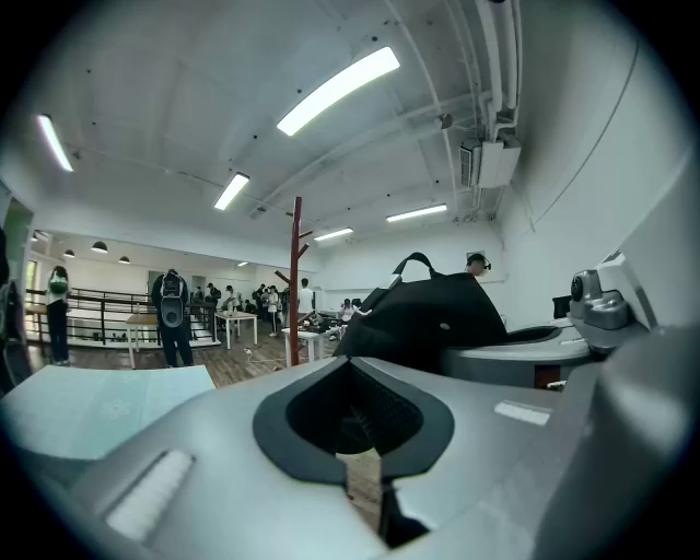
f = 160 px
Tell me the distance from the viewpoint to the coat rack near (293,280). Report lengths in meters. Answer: Estimated at 0.67 m.
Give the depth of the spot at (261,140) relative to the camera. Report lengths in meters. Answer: It's roughly 1.96 m from the lens.
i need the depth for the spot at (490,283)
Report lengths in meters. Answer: Around 3.33 m.
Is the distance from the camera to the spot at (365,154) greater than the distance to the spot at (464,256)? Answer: nope
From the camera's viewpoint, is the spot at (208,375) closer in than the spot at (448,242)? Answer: yep
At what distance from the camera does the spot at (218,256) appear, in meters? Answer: Approximately 3.45 m.
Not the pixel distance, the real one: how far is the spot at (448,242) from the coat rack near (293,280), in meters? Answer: Straight line: 4.41 m.
